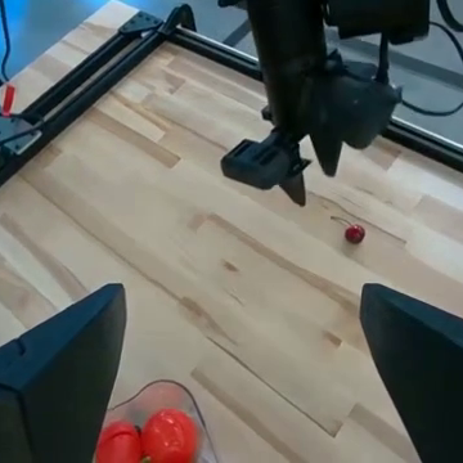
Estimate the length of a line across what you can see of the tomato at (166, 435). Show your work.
Physical size ≈ 5.3 cm
Edge pixels: (142, 435), (197, 435)
Size in pixels = 197 - 142 = 55 px
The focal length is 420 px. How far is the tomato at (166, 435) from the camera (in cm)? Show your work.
Distance = focal length · physical size / size in pixels = 420 · 5.3 / 55 = 40.5 cm
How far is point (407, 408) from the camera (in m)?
0.088
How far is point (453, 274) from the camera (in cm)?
47.2
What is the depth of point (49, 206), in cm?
60.6
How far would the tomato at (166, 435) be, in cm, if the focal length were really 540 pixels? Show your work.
Distance = focal length · physical size / size in pixels = 540 · 5.3 / 55 = 52.0 cm
